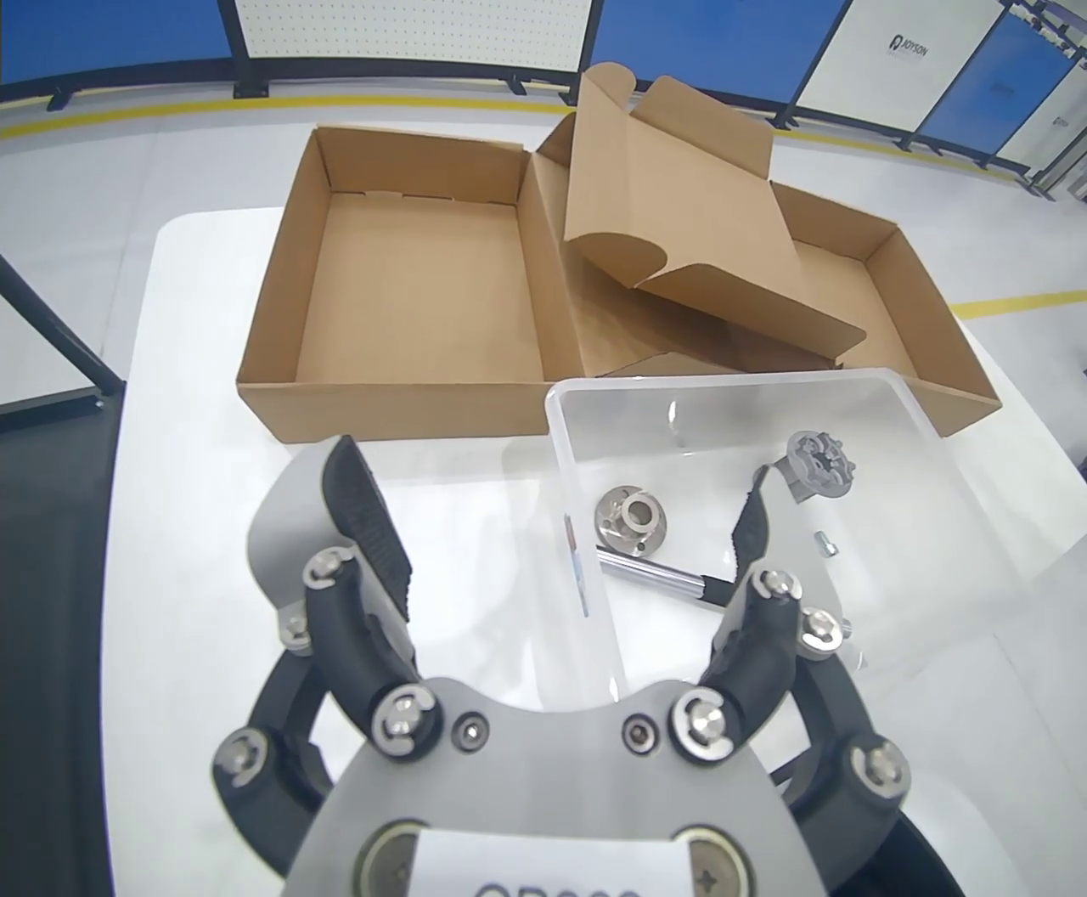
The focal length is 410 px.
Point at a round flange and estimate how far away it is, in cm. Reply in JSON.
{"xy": [632, 524], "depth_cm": 30.5}
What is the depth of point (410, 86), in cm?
164.4
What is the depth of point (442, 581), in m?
0.282
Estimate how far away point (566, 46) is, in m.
1.624
